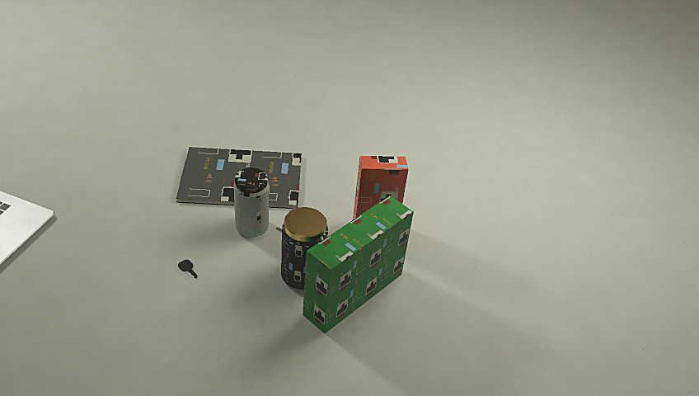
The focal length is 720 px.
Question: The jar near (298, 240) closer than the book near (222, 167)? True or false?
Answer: true

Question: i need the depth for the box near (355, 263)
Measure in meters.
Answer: 1.20 metres

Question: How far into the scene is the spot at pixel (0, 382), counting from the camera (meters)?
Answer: 1.14 metres

